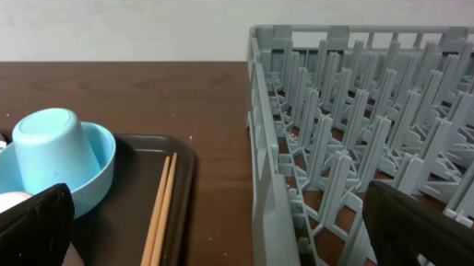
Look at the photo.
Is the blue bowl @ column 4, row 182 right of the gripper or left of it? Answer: Left
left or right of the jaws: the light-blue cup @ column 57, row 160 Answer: Left
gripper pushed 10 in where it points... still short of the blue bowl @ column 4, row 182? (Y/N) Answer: N
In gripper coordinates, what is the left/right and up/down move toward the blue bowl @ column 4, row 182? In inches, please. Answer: Left 7.8 in and down 4.7 in
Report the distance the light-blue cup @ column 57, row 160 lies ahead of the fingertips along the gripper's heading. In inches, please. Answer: 5.8 in
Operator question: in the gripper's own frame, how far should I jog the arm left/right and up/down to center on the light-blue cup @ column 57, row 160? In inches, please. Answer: Left 5.4 in and down 3.5 in
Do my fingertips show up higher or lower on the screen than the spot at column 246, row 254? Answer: Higher
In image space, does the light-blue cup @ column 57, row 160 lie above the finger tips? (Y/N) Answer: Y
